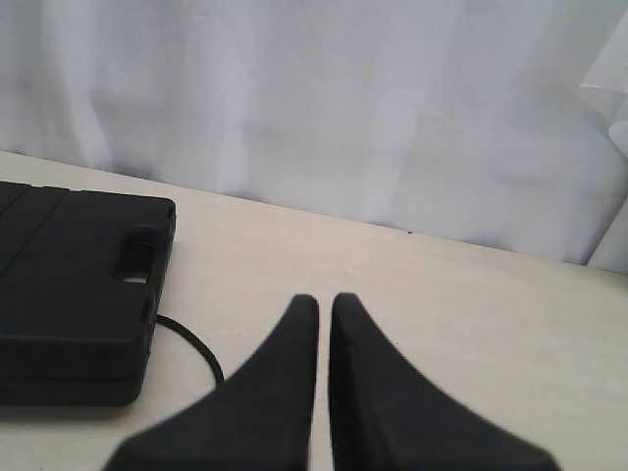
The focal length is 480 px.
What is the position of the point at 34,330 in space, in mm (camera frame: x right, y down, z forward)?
(-189, 77, 332)

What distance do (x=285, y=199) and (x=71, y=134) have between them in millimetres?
331

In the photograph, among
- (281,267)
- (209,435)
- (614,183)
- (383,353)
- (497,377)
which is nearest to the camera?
(209,435)

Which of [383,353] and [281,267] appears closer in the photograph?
[383,353]

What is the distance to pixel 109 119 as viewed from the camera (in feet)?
2.371

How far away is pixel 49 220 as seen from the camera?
0.455 metres

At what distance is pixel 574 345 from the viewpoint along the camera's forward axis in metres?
0.543

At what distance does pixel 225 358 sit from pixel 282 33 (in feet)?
1.399

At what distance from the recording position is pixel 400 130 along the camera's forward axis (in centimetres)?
67.7

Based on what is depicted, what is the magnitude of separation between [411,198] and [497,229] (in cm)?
13.8

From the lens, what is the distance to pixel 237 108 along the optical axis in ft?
2.271

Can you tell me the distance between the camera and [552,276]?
2.274 ft

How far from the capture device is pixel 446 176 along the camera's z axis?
0.699 m

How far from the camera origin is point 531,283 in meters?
0.662

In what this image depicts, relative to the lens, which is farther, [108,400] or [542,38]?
[542,38]

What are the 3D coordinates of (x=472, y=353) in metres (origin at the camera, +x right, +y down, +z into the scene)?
(0.162, 0.139, 0.495)

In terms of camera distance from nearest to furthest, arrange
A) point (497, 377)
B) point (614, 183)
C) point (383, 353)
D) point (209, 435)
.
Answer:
point (209, 435) → point (383, 353) → point (497, 377) → point (614, 183)

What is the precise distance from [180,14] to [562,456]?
2.126 feet

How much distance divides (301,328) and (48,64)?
73.3cm

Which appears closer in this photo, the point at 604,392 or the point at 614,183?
the point at 604,392

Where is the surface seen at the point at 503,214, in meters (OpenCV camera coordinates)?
(0.281, -0.003, 0.716)

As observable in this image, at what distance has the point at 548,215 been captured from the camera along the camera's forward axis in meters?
0.709

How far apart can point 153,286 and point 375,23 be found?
1.408 feet
